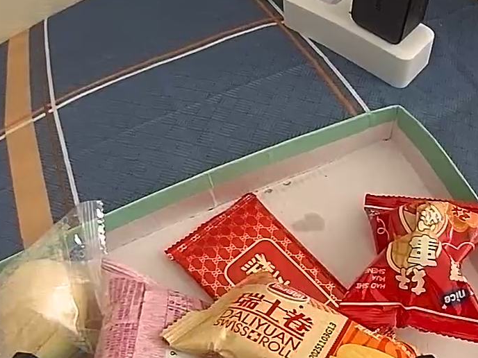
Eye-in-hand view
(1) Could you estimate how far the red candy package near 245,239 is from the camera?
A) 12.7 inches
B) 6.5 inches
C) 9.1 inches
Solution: C)
